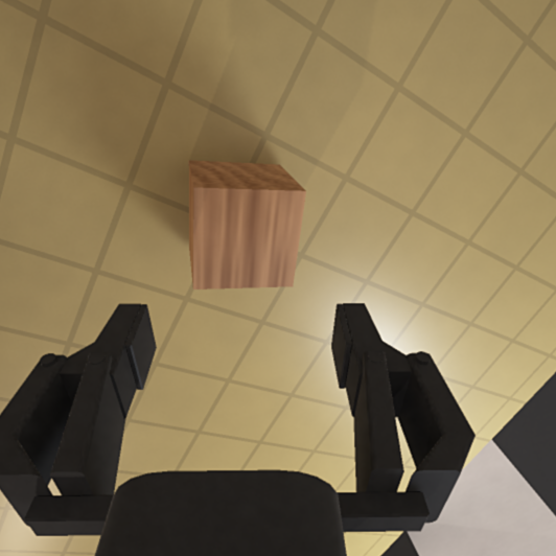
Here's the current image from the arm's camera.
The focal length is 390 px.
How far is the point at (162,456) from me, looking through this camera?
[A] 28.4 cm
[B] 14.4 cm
A
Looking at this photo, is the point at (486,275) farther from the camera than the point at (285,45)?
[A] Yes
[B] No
A
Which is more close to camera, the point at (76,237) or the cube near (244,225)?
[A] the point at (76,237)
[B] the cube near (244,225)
B
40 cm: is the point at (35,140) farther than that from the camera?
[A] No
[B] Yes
A
